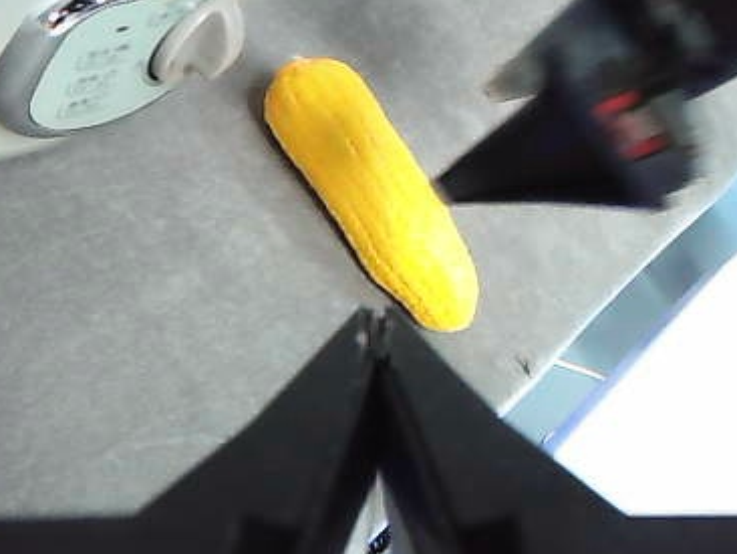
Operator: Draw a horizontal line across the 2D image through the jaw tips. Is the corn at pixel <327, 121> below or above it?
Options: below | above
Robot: above
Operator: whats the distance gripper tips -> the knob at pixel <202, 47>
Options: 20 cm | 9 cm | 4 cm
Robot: 20 cm
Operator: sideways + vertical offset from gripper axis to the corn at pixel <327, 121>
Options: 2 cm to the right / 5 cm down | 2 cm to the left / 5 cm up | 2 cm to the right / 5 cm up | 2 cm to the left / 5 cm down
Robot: 2 cm to the left / 5 cm down
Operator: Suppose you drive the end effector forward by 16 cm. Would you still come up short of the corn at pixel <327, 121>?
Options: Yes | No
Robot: Yes
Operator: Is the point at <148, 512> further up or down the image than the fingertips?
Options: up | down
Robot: down
